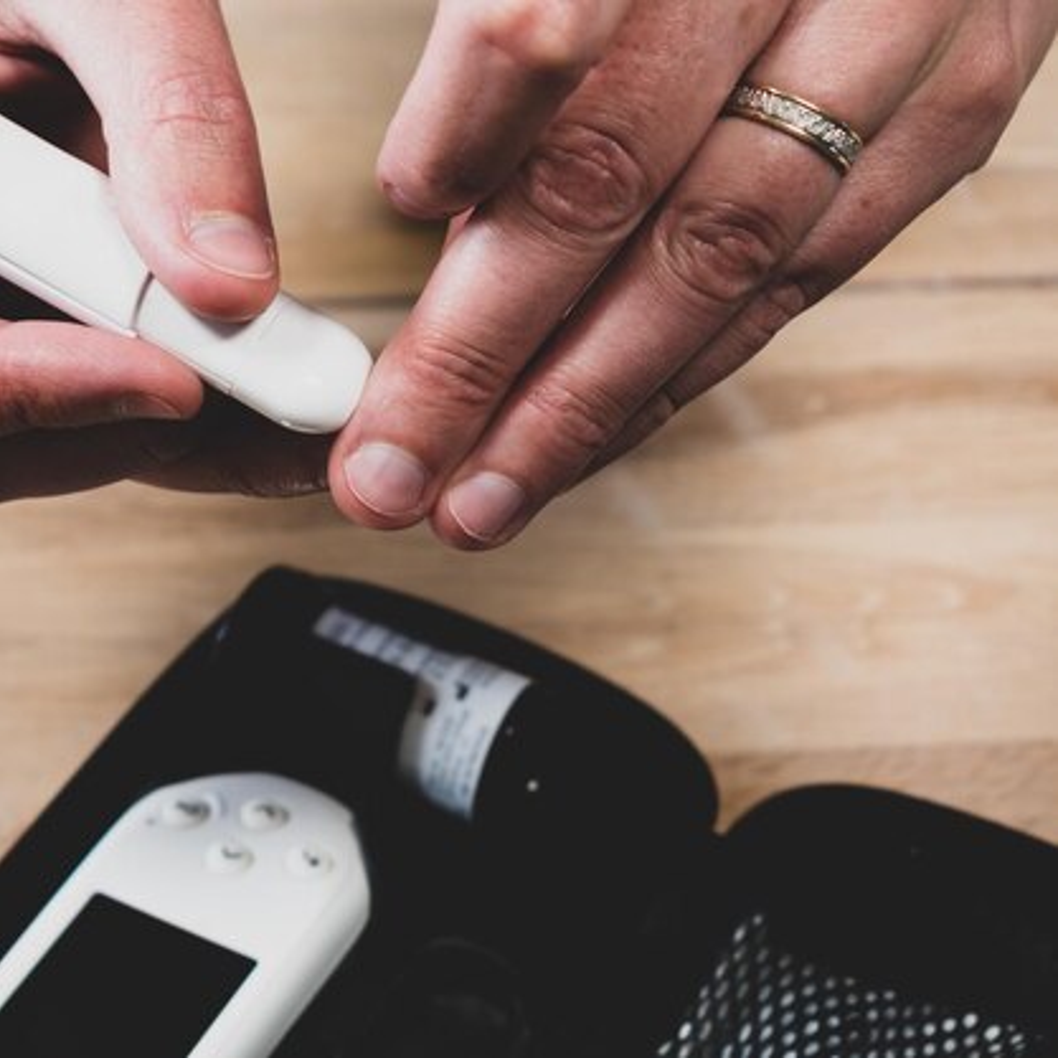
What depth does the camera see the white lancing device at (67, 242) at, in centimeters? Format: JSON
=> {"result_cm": 39.9}
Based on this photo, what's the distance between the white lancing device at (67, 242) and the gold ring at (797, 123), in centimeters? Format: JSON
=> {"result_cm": 11.0}
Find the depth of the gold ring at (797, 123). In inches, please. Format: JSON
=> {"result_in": 15.4}
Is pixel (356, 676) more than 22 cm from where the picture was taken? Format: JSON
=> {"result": true}
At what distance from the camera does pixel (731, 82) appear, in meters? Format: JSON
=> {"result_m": 0.387}
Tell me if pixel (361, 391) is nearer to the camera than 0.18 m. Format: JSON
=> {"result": false}
